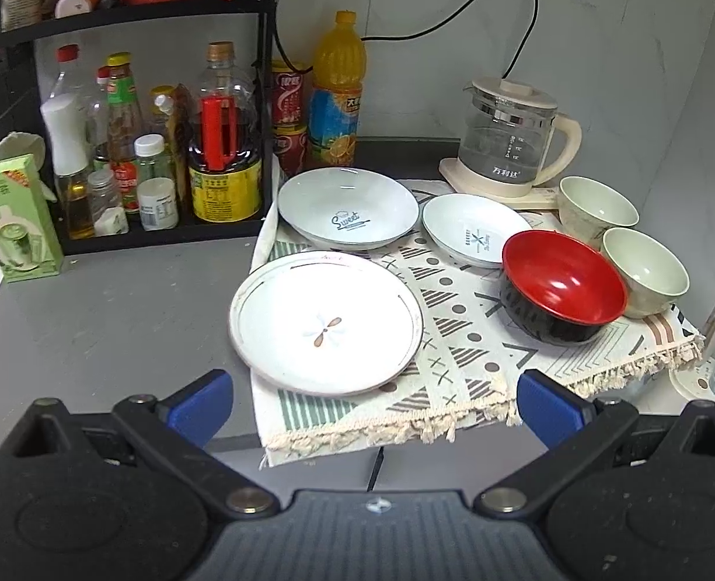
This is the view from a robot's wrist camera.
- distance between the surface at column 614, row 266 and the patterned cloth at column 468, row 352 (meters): 0.236
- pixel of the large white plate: column 325, row 320
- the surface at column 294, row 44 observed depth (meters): 0.599
